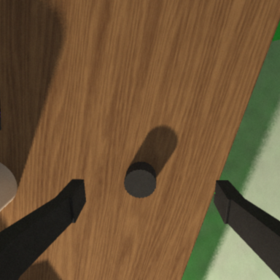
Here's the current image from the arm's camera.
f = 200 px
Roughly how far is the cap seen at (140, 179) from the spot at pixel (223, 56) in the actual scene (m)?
0.162
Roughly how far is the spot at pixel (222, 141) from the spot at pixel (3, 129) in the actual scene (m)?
0.261
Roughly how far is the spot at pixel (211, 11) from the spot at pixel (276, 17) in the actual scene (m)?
0.065
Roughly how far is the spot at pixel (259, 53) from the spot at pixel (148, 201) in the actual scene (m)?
0.216
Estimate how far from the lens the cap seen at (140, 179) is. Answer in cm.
23.7
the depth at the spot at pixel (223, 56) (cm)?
21.0
